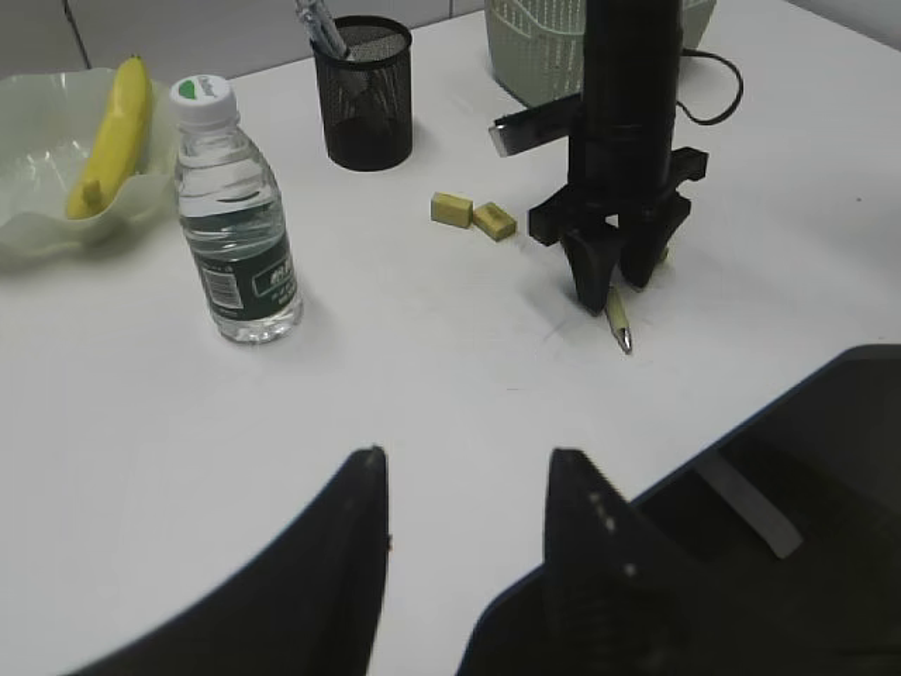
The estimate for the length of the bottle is 17.2 centimeters.
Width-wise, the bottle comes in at 5.8 centimeters.
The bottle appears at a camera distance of 39.3 centimeters.
